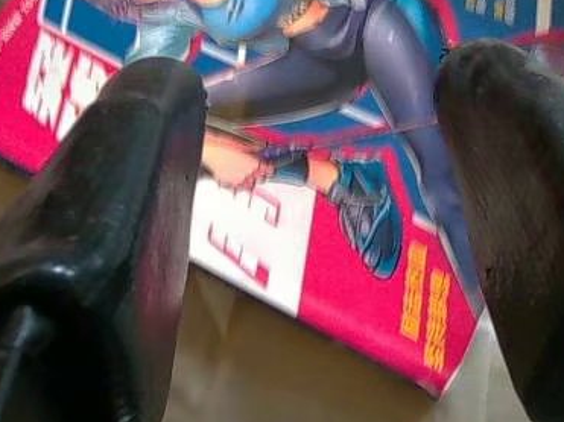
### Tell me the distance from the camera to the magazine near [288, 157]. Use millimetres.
212 mm

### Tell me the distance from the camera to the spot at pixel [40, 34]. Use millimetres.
233 mm

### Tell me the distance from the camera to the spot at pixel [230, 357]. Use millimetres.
214 mm

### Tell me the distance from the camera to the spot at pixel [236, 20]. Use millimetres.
230 mm

